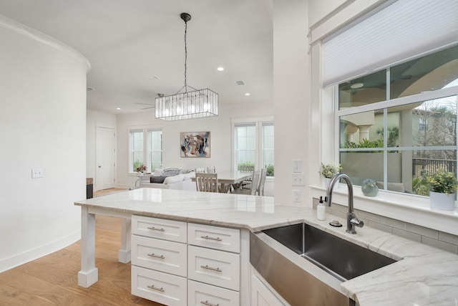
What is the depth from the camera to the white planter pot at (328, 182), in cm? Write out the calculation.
Edges: (324, 183), (339, 183)
Physical span across the view ≈ 11.7 cm
Span in pixels = 339 − 324 = 15 px
Focal length ≈ 210 px
Depth = focal length × physical span / span in pixels = 210 × 11.7 / 15 = 163.8 cm
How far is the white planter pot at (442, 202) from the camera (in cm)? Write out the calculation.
Edges: (429, 201), (455, 201)
Physical span across the view ≈ 11.6 cm
Span in pixels = 455 − 429 = 26 px
Depth = focal length × physical span / span in pixels = 210 × 11.6 / 26 = 93.7 cm
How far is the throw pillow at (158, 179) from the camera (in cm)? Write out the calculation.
Edges: (149, 178), (165, 178)
Physical span across the view ≈ 37.3 cm
Span in pixels = 165 − 149 = 16 px
Depth = focal length × physical span / span in pixels = 210 × 37.3 / 16 = 489.6 cm
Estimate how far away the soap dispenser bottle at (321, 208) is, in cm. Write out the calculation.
Edges: (321, 195), (321, 220)
Physical span across the view ≈ 17.1 cm
Span in pixels = 220 − 195 = 25 px
Depth = focal length × physical span / span in pixels = 210 × 17.1 / 25 = 143.6 cm
